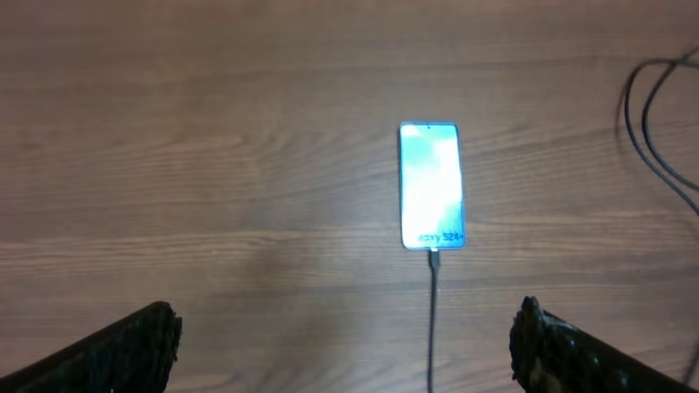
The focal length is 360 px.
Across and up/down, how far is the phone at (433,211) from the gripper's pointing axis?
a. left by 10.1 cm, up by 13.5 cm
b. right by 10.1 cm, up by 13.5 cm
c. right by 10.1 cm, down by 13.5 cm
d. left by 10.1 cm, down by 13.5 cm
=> c
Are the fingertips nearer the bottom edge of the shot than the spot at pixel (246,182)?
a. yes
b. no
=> a
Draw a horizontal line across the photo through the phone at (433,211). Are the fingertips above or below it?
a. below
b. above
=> a
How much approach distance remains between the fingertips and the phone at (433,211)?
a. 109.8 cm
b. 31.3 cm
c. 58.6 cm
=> b
